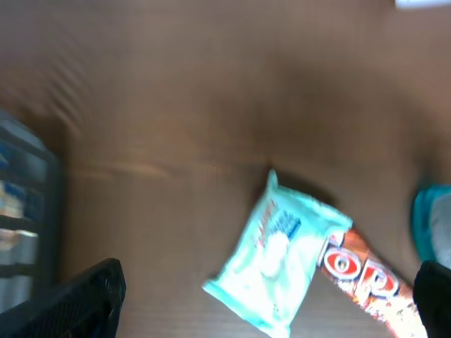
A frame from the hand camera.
To point right at the mint-green pack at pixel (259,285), I need to shift 6 mm to the left and 131 mm down.
The gap from the gripper tips to the orange packet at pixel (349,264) is around 188 mm.
In the pointing direction, the distance still to close between the jaws and the mint-green pack is 119 mm.
